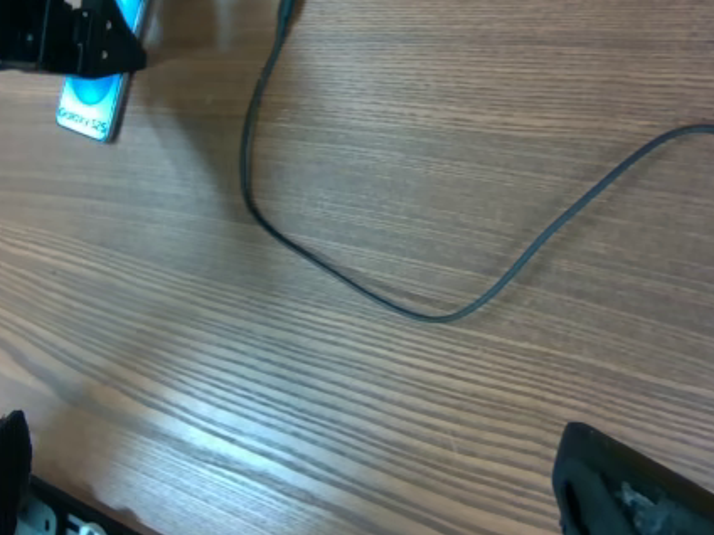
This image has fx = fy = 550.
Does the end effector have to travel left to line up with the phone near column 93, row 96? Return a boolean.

true

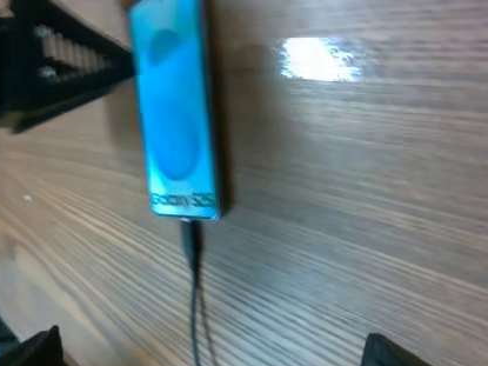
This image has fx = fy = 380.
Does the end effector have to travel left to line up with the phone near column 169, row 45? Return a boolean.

true

